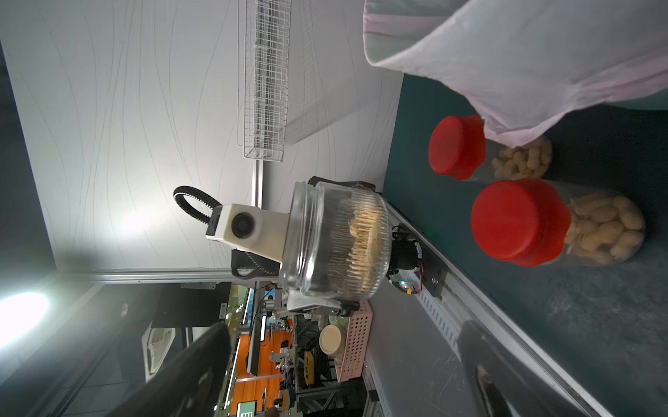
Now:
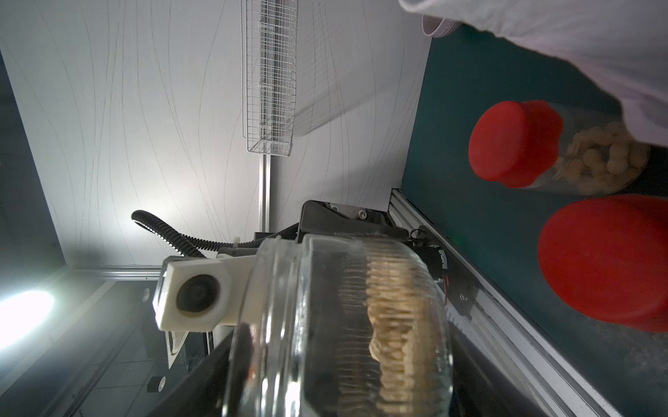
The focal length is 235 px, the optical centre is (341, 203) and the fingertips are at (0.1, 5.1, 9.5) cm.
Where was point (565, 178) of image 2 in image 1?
[503, 174]
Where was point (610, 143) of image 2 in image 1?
[529, 147]
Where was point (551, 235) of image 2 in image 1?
[479, 209]
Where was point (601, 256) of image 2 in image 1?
[503, 217]
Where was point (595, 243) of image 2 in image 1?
[500, 209]
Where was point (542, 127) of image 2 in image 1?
[474, 133]
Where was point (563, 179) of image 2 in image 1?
[502, 175]
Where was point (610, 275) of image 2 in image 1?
[507, 228]
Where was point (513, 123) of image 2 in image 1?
[455, 131]
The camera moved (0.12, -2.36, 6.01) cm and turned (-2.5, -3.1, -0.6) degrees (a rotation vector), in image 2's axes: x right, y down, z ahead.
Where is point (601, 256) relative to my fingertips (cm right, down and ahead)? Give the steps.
In image 1: (503, 217)
Lens distortion: small
Without the rotation = (503, 217) rotated by (2.5, 3.1, 0.6) degrees = (522, 209)
Disparity in x = 522 − 601 = -79 px
Pixels from centre = 522 − 341 = 181 px
Depth = (focal length × move right − pixels from centre × move ahead) / disparity = (235 × 0.12 − 181 × 6.01) / (-79) = (28.2 − 1087.81) / (-79) = -1059.61 / (-79) = 13.4 cm
Right of the camera = (x − centre x) × depth / focal length = (601 − 341) × 13.4 / 235 = 14.8 cm
Down from the camera = (y − centre y) × depth / focal length = (256 − 203) × 13.4 / 235 = 3.0 cm
Offset = (right, down, depth) − fingertips = (14.8, 3.0, 13.4) − (0.1, 5.1, 9.5) = (14.7, -2.1, 3.9) cm
Is that point where the fingertips would close? no
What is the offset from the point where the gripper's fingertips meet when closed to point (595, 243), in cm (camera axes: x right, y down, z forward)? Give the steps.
In image 1: (500, 209)
Lens distortion: small
Without the rotation = (500, 209) rotated by (2.5, 3.1, 0.6) degrees = (519, 201)
Disparity in x = 519 − 595 = -76 px
Pixels from centre = 519 − 341 = 178 px
Depth = (focal length × move right − pixels from centre × move ahead) / disparity = (235 × 0.12 − 178 × 6.01) / (-76) = (28.2 − 1069.78) / (-76) = -1041.58 / (-76) = 13.7 cm
Right of the camera = (x − centre x) × depth / focal length = (595 − 341) × 13.7 / 235 = 14.8 cm
Down from the camera = (y − centre y) × depth / focal length = (243 − 203) × 13.7 / 235 = 2.3 cm
Offset = (right, down, depth) − fingertips = (14.8, 2.3, 13.7) − (0.1, 5.1, 9.5) = (14.7, -2.8, 4.2) cm
Is that point where the fingertips would close? no
